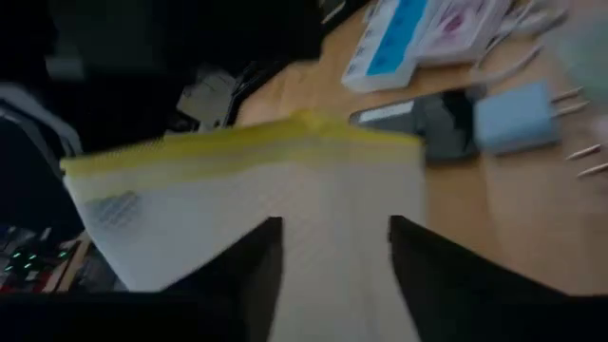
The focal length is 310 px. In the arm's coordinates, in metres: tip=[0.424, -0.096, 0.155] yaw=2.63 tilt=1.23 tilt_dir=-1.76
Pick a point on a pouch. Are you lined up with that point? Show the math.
Pouch: pixel (248, 191)
Where the gripper would land, going straight down: (482, 326)
Gap right in the image ~ -0.032 m
Gap up in the image ~ 0.024 m
Image right, in the arm's axes = (cos(yaw), sin(yaw)) = (cos(2.63), sin(2.63)) = (-0.872, 0.490)
Image up, in the arm's axes = (-sin(yaw), cos(yaw)) = (-0.490, -0.872)
Move = gap right * image right + gap up * image up = -0.032 * (-0.872, 0.490) + 0.024 * (-0.490, -0.872) = (0.016, -0.037) m
Target = tip + move = (0.424, -0.096) + (0.016, -0.037) = (0.440, -0.133) m
Length of the move = sqrt(0.016**2 + (-0.037)**2) = 0.040 m
Lined up (within 0.02 m)? 0.040 >= 0.02, so no
